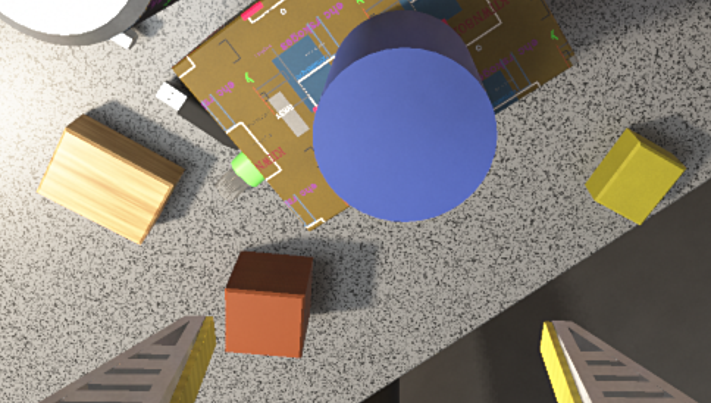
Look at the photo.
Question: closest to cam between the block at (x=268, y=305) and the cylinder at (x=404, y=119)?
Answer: The cylinder.

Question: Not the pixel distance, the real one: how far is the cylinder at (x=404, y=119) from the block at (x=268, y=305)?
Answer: 16.4 cm.

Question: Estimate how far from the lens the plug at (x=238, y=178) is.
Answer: 32.9 cm.

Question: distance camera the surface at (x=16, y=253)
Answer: 36.8 cm.

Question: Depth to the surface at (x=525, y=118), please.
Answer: 31.9 cm.

